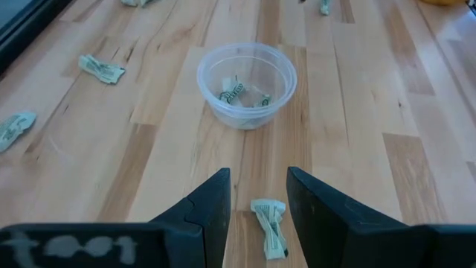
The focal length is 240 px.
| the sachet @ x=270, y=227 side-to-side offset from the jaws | right: 1.7 cm |
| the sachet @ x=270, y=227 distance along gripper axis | 8.1 cm |
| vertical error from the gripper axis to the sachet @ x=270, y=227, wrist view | down: 9.7 cm |
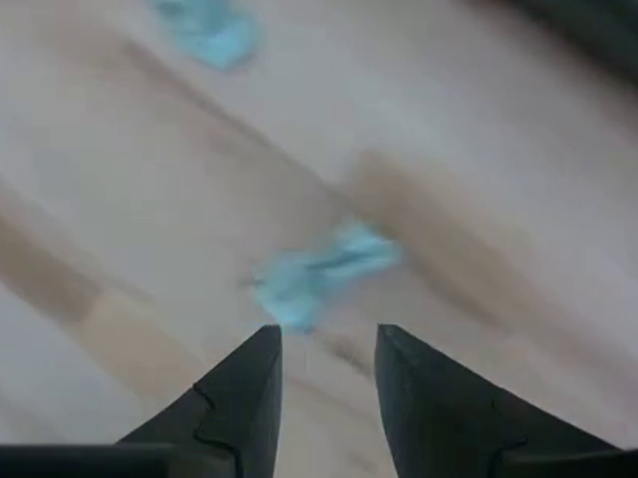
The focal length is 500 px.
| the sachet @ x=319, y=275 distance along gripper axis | 9.4 cm |
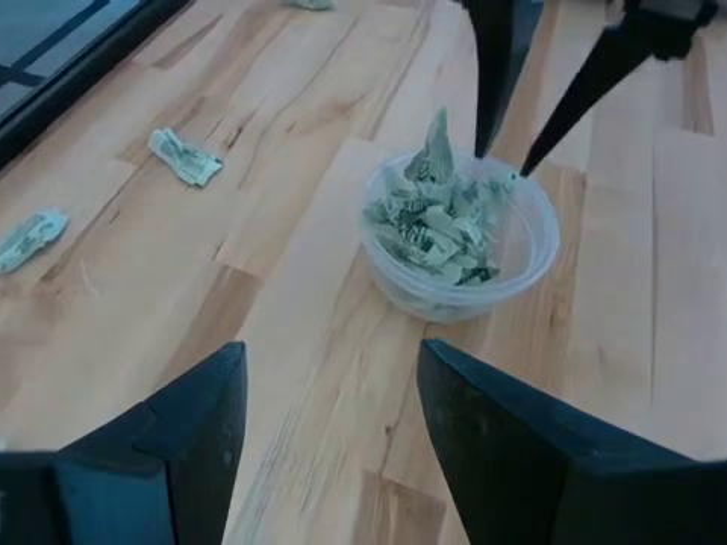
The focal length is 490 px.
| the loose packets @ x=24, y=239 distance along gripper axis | 20.4 cm |
